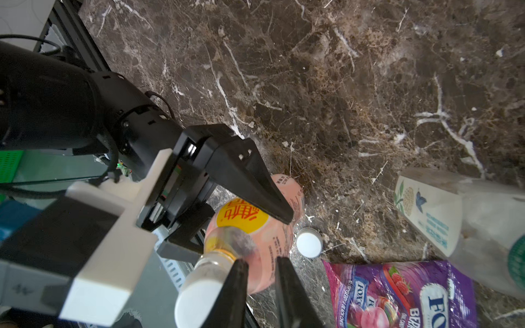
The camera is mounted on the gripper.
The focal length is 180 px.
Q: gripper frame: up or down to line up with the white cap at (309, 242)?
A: Down
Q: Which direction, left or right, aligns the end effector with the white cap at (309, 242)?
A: Right
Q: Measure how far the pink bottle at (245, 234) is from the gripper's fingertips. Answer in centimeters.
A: 3.1 cm
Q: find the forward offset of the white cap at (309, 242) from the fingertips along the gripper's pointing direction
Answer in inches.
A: 5.4 in
